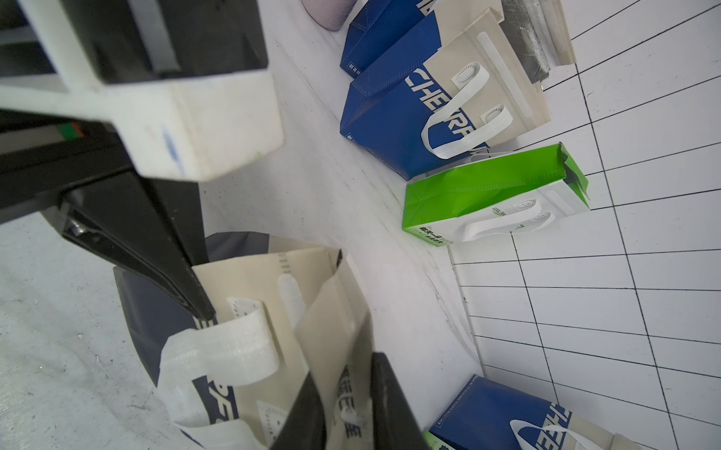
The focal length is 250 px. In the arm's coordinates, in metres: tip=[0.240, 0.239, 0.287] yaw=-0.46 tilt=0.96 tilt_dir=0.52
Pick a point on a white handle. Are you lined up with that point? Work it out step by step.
White handle: pixel (222, 350)
Where the gripper would land if lowered vertically: (352, 368)
Error right in the image: about -0.031 m
Error up in the image: about -0.001 m
Image right, in the arm's axes = (cos(yaw), sin(yaw)) = (cos(-0.46), sin(-0.46)) = (0.896, -0.444)
Image up, in the arm's axes = (-sin(yaw), cos(yaw)) = (0.444, 0.896)
Move = error right * image right + error up * image up = -0.031 * (0.896, -0.444) + (-0.001) * (0.444, 0.896) = (-0.028, 0.013) m
Goal = tip + move = (0.240, 0.239) + (-0.028, 0.013) = (0.212, 0.252) m
Length of the move = sqrt((-0.028)^2 + 0.013^2) = 0.031 m
Lined up (within 0.02 m)? 0.031 >= 0.02, so no
